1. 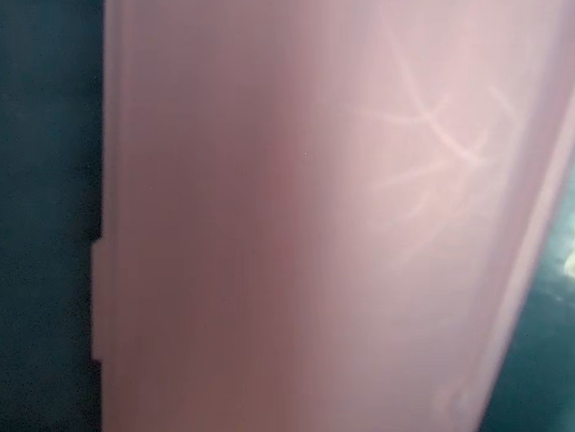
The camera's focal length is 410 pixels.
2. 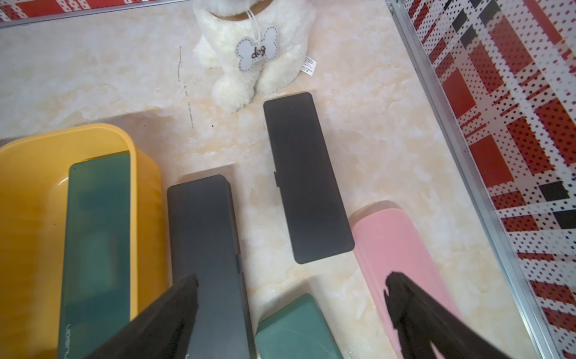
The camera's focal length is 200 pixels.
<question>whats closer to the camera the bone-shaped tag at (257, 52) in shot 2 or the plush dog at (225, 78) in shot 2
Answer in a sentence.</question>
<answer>Between the bone-shaped tag at (257, 52) in shot 2 and the plush dog at (225, 78) in shot 2, the lens is nearest to the bone-shaped tag.</answer>
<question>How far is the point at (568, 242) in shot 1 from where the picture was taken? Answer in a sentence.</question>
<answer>The range from the camera to the point at (568, 242) in shot 1 is 8.3 centimetres.</answer>
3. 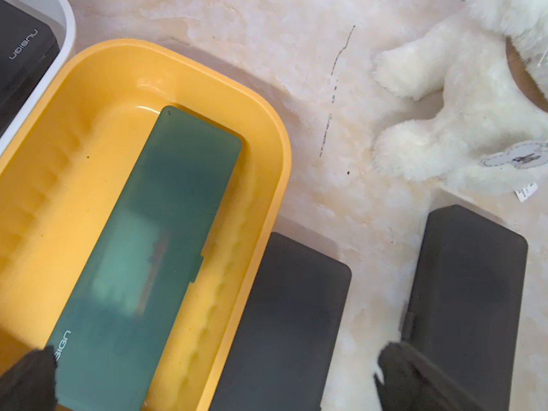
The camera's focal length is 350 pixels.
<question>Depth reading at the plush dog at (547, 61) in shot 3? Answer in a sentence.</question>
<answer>The z-distance from the camera to the plush dog at (547, 61) in shot 3 is 20.7 centimetres.</answer>
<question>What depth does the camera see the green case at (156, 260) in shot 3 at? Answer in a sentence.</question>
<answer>Relative to the camera, the green case at (156, 260) in shot 3 sits at a depth of 23.0 centimetres.</answer>
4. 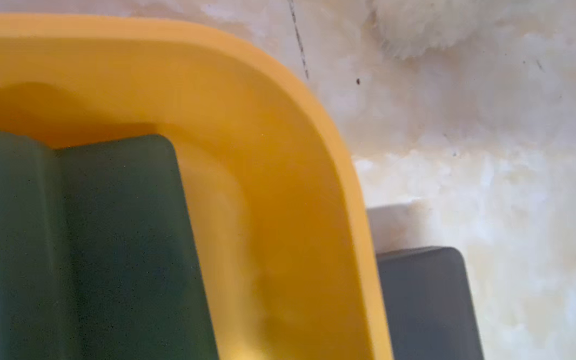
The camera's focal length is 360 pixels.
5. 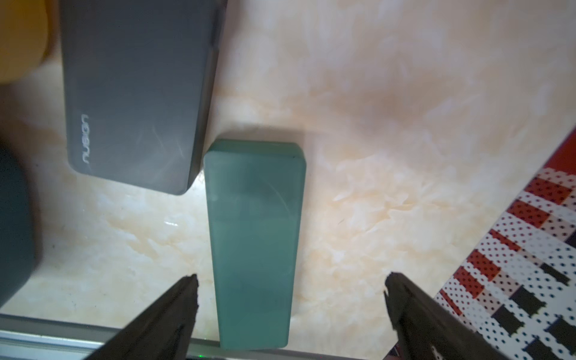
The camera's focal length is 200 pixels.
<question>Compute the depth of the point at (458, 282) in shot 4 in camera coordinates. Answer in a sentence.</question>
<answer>Measured from the camera, the point at (458, 282) in shot 4 is 16.9 centimetres away.</answer>
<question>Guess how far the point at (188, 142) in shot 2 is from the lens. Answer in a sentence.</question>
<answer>Along the camera's viewing axis, the point at (188, 142) in shot 2 is 28.4 centimetres out.</answer>
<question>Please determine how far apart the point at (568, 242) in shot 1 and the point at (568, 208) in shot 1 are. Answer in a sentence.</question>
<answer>A straight line from the point at (568, 242) in shot 1 to the point at (568, 208) in shot 1 would be 0.6 centimetres long.</answer>
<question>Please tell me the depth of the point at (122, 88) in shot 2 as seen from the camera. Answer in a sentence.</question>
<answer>As far as I can tell, the point at (122, 88) in shot 2 is 30.9 centimetres from the camera.</answer>
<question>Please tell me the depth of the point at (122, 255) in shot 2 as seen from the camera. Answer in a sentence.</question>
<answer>The camera is separated from the point at (122, 255) in shot 2 by 21.5 centimetres.</answer>
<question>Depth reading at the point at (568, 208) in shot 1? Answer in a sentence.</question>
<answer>The depth of the point at (568, 208) in shot 1 is 8.1 centimetres.</answer>
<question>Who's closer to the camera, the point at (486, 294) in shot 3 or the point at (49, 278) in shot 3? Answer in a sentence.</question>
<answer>Between the point at (49, 278) in shot 3 and the point at (486, 294) in shot 3, the nearer to the camera turns out to be the point at (49, 278) in shot 3.</answer>
